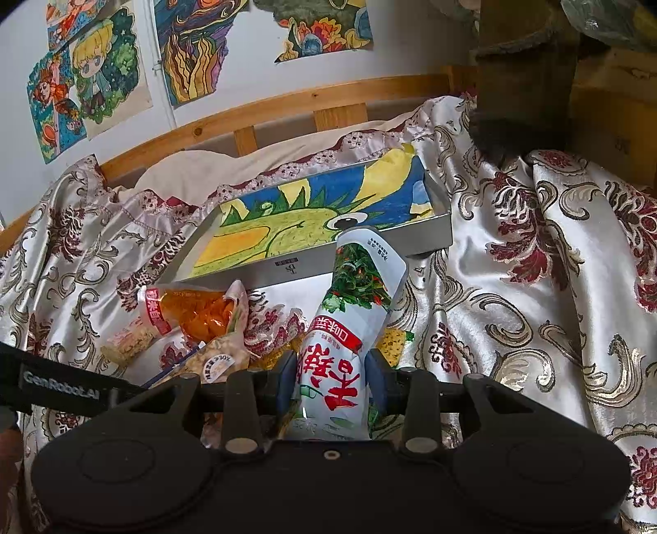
Q1. From where the camera sits, does the spot at (367, 369) lie nearer than the spot at (462, 208)?
A1. yes

Q2. From where this photo was taken, how far away is the spot at (238, 290) (centimetres)? Roughly is fine.
A2. 28 cm

Q3. Length of the straight line joining the spot at (462, 208) and the spot at (367, 369) (centimetres)? Roughly is fine.
A3. 29 cm

